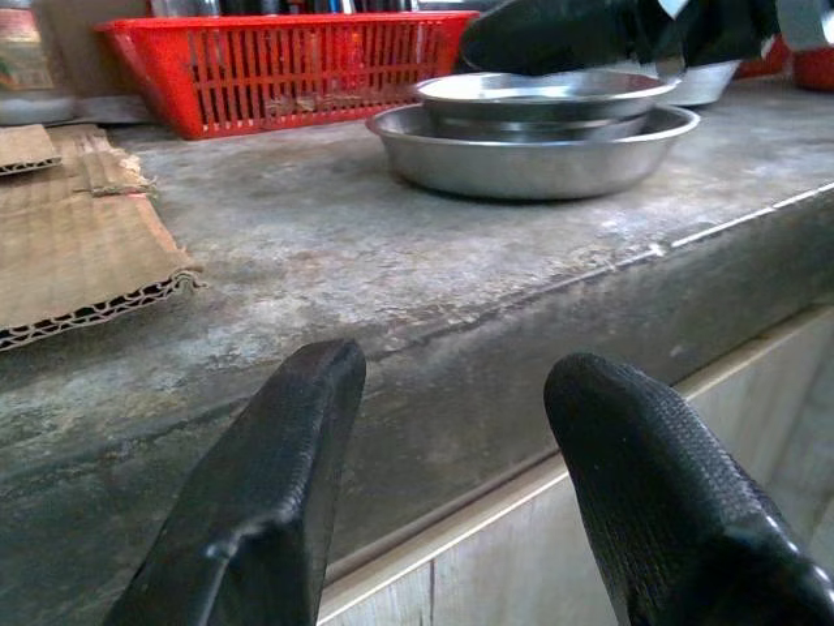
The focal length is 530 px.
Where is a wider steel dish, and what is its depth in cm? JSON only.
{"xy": [520, 163], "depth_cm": 22.5}
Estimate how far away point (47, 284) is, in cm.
16.2
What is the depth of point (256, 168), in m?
0.33
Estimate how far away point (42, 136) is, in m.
0.35
